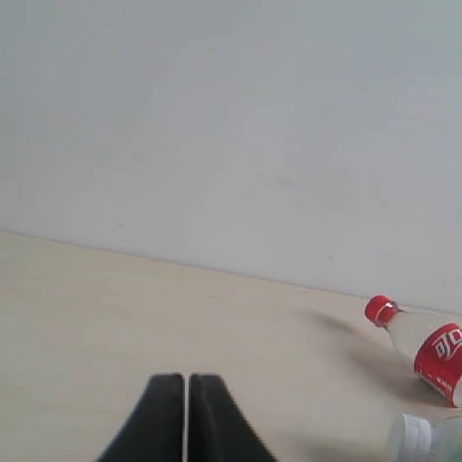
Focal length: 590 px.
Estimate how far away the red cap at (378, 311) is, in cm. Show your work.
Real size: about 3.0 cm
Opposite edges: (371, 320), (390, 298)
Apparent size = sqrt((390 - 371)^2 + (320 - 298)^2) = 29 px
Depth = focal length * real size / apparent size = 590 * 3.0 / 29 = 61.0 cm
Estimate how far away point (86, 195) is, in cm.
66.3
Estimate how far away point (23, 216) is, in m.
0.674
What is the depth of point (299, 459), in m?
0.438
